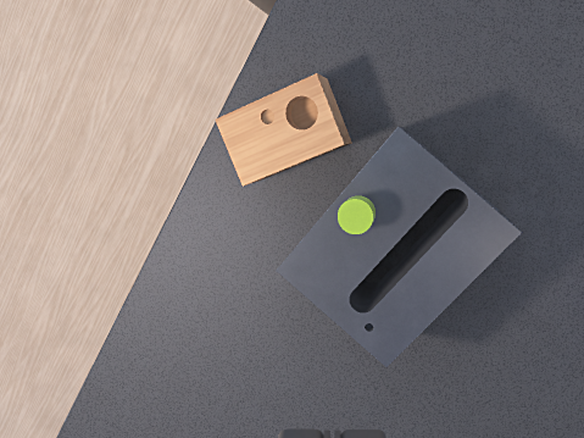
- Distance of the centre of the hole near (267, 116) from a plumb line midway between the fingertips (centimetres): 13.4
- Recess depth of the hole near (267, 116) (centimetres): 0.5
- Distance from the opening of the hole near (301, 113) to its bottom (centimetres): 1.9
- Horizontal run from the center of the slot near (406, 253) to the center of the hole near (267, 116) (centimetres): 15.5
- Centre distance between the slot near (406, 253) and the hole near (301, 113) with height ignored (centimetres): 13.6
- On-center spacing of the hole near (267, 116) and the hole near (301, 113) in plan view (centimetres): 2.9
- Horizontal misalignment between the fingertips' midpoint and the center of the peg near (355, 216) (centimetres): 3.0
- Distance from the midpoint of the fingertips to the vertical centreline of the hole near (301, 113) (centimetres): 11.4
